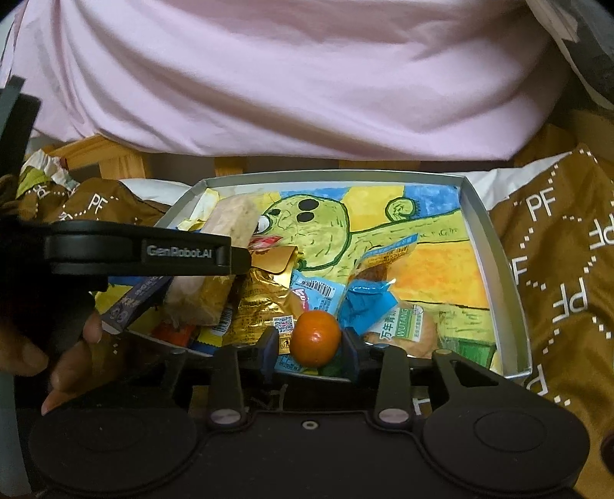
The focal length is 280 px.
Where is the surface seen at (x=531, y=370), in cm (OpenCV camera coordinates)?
(12.2, 5.8, 11.6)

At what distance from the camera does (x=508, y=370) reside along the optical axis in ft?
0.458

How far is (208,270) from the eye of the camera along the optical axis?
130 millimetres

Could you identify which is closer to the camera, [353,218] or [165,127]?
[353,218]

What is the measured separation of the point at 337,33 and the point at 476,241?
322 mm

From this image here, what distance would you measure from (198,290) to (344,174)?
0.758ft

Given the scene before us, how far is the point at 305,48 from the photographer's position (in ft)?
1.027

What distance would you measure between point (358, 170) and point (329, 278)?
6.06 inches

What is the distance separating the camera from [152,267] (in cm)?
9.8

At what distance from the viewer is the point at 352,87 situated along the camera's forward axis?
1.032 feet

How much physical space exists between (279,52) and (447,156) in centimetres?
26.7

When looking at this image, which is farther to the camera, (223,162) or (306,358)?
(223,162)

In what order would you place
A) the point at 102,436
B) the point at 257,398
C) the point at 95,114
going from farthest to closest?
the point at 95,114 > the point at 257,398 > the point at 102,436

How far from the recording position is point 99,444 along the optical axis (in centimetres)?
3.7

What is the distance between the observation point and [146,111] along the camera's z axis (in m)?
0.340

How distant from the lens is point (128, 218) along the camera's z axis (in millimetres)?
347

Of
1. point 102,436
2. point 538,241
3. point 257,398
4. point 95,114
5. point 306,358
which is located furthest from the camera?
point 95,114

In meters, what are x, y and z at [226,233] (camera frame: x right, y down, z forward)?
(-0.065, -0.024, 0.216)

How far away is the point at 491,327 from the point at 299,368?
141mm

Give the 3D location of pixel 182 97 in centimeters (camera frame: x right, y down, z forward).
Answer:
(-18.3, -23.9, 32.9)

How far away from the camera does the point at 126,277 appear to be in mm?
249

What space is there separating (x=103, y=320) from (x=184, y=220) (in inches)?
7.21

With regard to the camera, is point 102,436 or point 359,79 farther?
point 359,79
